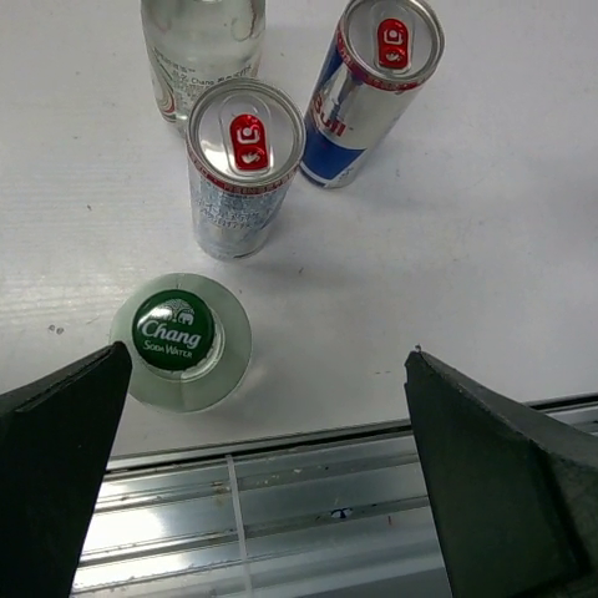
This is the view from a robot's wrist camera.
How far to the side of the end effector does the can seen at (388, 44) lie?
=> 53 millimetres right
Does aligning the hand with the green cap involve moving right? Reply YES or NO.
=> NO
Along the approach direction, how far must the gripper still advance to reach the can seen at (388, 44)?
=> Approximately 159 millimetres
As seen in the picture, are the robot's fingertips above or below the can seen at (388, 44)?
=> Below
